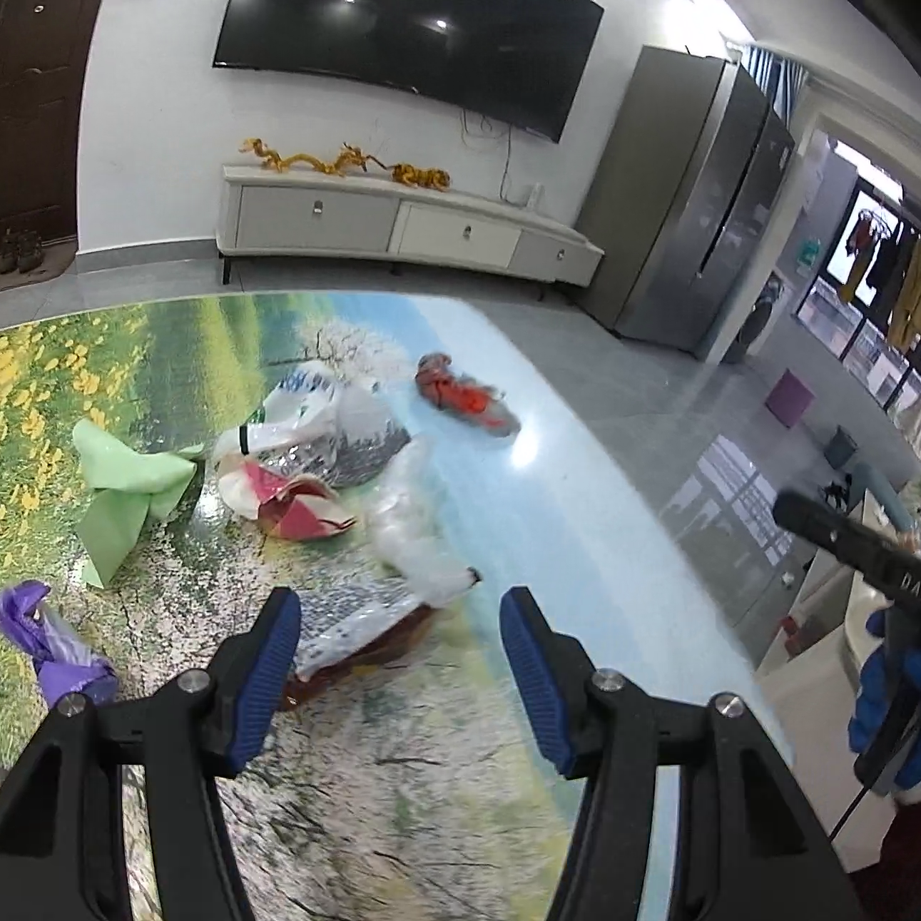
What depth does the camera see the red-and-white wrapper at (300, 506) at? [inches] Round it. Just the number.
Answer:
8
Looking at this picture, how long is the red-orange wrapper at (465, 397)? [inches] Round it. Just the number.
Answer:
4
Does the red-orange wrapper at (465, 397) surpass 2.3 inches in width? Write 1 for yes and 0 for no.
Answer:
0
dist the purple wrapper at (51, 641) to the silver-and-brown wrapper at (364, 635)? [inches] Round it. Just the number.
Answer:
5
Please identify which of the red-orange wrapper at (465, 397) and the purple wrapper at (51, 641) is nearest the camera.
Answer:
purple wrapper
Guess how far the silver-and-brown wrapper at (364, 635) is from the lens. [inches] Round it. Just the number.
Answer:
6
